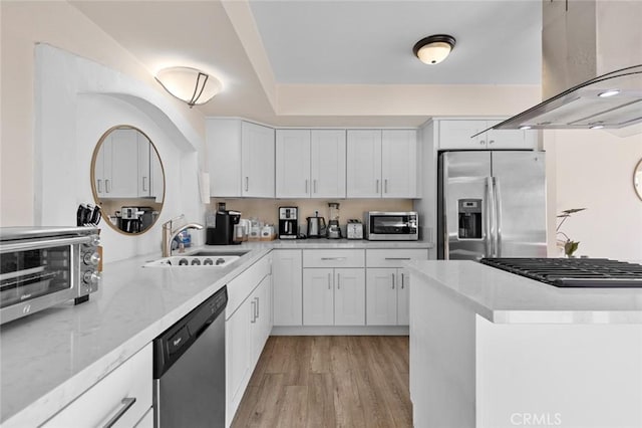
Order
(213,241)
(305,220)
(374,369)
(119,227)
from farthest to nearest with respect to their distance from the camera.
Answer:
(305,220) → (213,241) → (374,369) → (119,227)

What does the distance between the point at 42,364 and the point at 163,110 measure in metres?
2.00

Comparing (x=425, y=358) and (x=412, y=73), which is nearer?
(x=425, y=358)

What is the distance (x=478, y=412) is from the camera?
105 cm

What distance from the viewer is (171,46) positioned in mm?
1896

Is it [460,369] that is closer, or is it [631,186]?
[460,369]

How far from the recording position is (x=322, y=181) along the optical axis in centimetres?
359

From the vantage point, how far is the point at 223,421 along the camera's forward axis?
1.58 m

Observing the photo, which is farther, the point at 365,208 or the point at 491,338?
the point at 365,208

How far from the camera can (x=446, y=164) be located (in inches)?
125

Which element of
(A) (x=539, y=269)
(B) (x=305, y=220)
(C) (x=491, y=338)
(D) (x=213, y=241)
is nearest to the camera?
(C) (x=491, y=338)

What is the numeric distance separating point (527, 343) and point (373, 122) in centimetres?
273

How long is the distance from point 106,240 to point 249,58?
139 cm

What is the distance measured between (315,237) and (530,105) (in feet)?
8.50

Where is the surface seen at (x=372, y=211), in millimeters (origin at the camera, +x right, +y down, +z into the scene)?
(576, -28, 3646)

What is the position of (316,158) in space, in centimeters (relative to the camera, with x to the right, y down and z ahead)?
(-5, -61, 360)

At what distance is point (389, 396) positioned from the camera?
7.19 feet

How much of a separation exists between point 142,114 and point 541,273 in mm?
2489

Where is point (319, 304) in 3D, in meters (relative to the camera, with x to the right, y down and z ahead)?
(-0.02, 0.91, 3.29)

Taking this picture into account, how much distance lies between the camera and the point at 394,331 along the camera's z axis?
3.33 meters

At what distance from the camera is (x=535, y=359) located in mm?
1063

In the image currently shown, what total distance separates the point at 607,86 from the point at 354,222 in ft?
8.76

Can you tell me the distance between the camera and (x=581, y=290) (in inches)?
43.0
